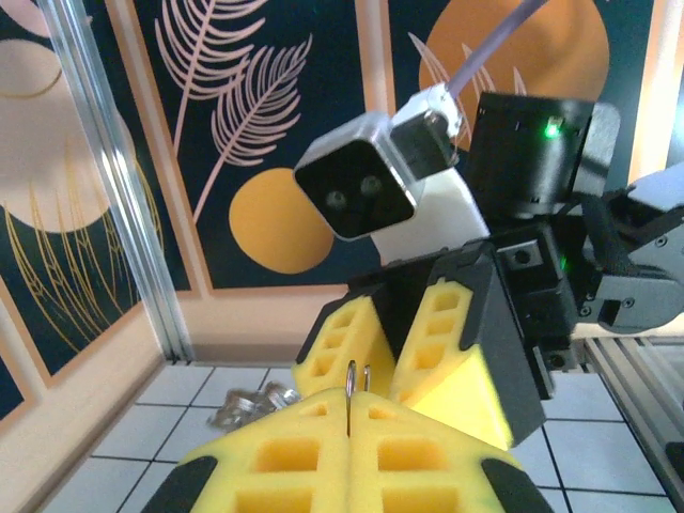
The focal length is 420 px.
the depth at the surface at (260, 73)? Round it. Roughly 60 centimeters from the viewpoint.
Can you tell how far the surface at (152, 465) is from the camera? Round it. 55 centimeters.
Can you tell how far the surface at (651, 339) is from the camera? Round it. Its depth is about 65 centimeters.
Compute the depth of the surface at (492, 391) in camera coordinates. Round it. 12 centimeters or so.
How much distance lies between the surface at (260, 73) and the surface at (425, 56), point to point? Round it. Estimated: 23 centimeters.
